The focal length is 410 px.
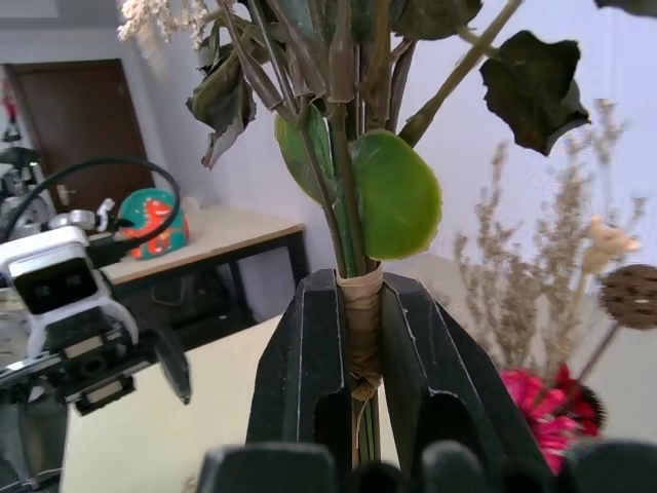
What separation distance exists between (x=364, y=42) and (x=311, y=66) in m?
0.011

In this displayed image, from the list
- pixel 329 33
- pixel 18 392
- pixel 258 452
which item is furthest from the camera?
pixel 18 392

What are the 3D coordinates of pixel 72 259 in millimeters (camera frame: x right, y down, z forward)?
(-160, 9, 255)

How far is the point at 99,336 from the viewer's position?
249mm

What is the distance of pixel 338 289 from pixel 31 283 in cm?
24.0

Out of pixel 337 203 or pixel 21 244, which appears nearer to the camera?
pixel 337 203

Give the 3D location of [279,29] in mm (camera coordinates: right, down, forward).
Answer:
(-9, -44, 82)

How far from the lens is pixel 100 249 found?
0.283 meters

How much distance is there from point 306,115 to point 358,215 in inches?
0.92

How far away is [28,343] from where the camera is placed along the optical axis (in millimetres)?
241

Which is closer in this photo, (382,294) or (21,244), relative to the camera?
(382,294)

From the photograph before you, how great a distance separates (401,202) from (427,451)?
0.144ft

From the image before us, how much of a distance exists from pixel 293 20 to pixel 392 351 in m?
0.068

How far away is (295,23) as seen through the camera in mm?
79

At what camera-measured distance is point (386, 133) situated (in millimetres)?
78

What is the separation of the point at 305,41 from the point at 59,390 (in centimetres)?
25.8

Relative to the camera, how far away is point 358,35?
0.245 feet

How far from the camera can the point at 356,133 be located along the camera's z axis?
83mm

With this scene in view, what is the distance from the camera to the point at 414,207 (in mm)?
78

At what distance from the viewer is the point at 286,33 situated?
8.1 centimetres

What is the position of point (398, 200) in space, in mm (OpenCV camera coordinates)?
(14, -9, 78)

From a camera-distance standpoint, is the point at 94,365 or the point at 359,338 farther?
the point at 94,365

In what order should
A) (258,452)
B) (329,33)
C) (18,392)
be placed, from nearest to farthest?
1. (258,452)
2. (329,33)
3. (18,392)
